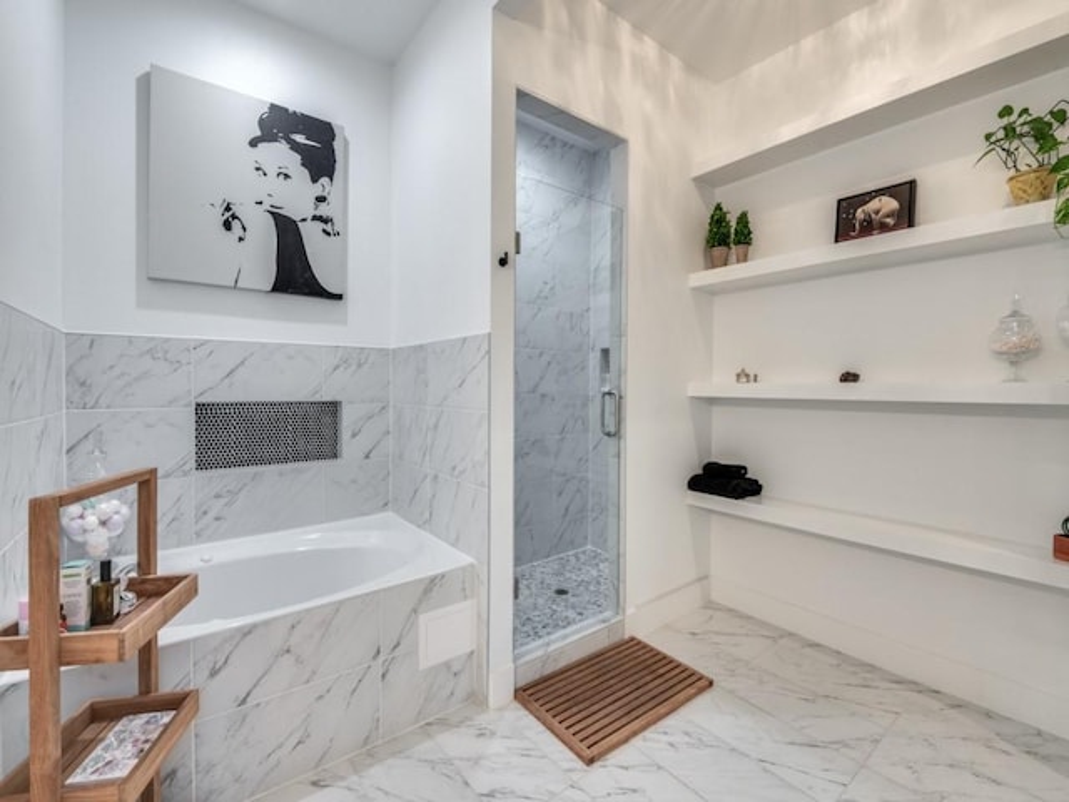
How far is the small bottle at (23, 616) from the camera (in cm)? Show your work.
Endpoints: (23, 598), (23, 635)
True span ~ 7.9 cm
Apparent span = 635 - 598 = 37 px
Focal length ~ 470 px
Distance from the camera = focal length * true span / apparent span = 470 * 7.9 / 37 = 100.4 cm
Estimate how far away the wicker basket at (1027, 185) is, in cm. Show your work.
Endpoints: (1007, 189), (1054, 181)
True span ~ 15.4 cm
Apparent span = sqrt((1054 - 1007)**2 + (189 - 181)**2) = 48 px
Distance from the camera = focal length * true span / apparent span = 470 * 15.4 / 48 = 150.8 cm
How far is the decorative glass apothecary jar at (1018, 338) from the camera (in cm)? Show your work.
Endpoints: (1016, 296), (1016, 381)
True span ~ 28.9 cm
Apparent span = 381 - 296 = 85 px
Distance from the camera = focal length * true span / apparent span = 470 * 28.9 / 85 = 159.8 cm
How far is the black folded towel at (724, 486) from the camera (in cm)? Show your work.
Endpoints: (686, 484), (762, 489)
True span ~ 37.4 cm
Apparent span = sqrt((762 - 686)**2 + (489 - 484)**2) = 76 px
Distance from the camera = focal length * true span / apparent span = 470 * 37.4 / 76 = 231.3 cm
